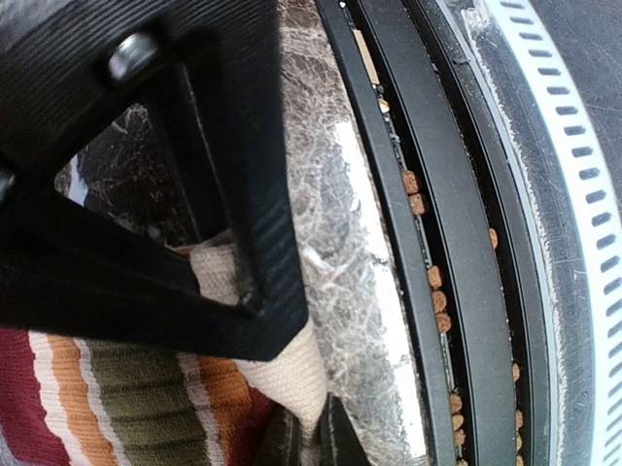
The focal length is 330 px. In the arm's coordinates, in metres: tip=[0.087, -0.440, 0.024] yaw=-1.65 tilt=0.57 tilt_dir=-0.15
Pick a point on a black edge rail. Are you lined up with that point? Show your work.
Black edge rail: pixel (379, 148)
Going straight down, the gripper lands at: (307, 392)
Gap right in the picture ≈ 0.027 m
Gap up in the picture ≈ 0.085 m
Picture right, in the arm's axes = (cos(yaw), sin(yaw)) = (cos(-1.65), sin(-1.65)) = (-0.079, -0.997)
Picture up, in the arm's axes = (-sin(yaw), cos(yaw)) = (0.997, -0.079)
Move = gap right × picture right + gap up × picture up = 0.027 × (-0.079, -0.997) + 0.085 × (0.997, -0.079) = (0.083, -0.034) m
Target = tip + move = (0.087, -0.440) + (0.083, -0.034) = (0.170, -0.474) m
Distance to move = √(0.083² + (-0.034)²) = 0.090 m
Lined up (within 0.02 m)? 0.090 ≥ 0.02, so no
